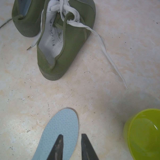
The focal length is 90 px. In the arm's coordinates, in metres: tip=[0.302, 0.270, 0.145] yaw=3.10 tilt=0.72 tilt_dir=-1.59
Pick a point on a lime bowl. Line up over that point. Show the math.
Lime bowl: at (156, 134)
Where the gripper would land: (74, 120)
Offset right in the picture: about 0.188 m
Offset up in the picture: about -0.025 m
Picture right, in the arm's axes = (cos(yaw), sin(yaw)) = (cos(3.10), sin(3.10)) = (-0.999, 0.042)
Picture up, in the arm's axes = (-sin(yaw), cos(yaw)) = (-0.042, -0.999)
Move = offset right * picture right + offset up * picture up = 0.188 * (-0.999, 0.042) + (-0.025) * (-0.042, -0.999) = (-0.187, 0.033) m
New position = tip + move = (0.302, 0.270) + (-0.187, 0.033) = (0.115, 0.303) m
Length of the move = sqrt((-0.187)^2 + 0.033^2) = 0.190 m
Lined up before the move (within 0.02 m)? 0.190 >= 0.02, so no
